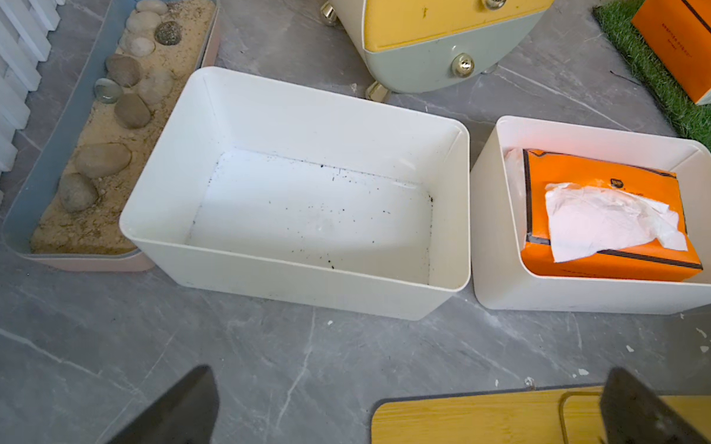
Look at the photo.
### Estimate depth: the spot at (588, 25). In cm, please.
51.7 cm from the camera.

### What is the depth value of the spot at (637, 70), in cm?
The spot at (637, 70) sits about 48.0 cm away.

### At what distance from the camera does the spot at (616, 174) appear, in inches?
Around 11.9 in.

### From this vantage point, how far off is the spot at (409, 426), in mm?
I'd estimate 302 mm.

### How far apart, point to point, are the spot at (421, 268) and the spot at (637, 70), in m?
Around 0.425 m.

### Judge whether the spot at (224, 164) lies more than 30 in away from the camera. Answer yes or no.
No

